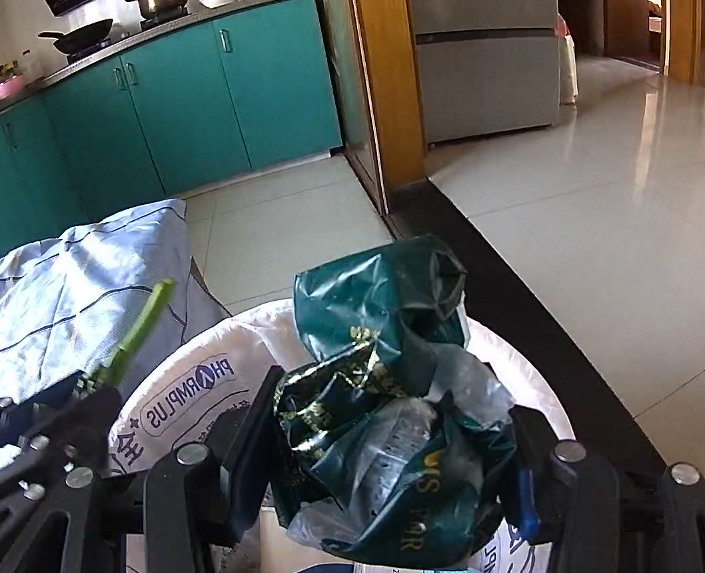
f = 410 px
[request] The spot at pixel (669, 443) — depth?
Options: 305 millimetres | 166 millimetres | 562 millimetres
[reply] 562 millimetres
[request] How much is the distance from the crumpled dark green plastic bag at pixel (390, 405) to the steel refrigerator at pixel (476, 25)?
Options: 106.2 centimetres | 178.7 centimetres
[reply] 178.7 centimetres
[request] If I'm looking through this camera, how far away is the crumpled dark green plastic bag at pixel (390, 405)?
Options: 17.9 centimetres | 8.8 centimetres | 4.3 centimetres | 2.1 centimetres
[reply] 8.8 centimetres
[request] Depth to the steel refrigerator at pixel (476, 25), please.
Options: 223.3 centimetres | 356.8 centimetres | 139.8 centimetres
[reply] 139.8 centimetres
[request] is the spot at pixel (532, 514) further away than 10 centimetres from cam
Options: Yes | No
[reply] No
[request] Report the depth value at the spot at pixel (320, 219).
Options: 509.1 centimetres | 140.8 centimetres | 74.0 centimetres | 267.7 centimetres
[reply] 140.8 centimetres
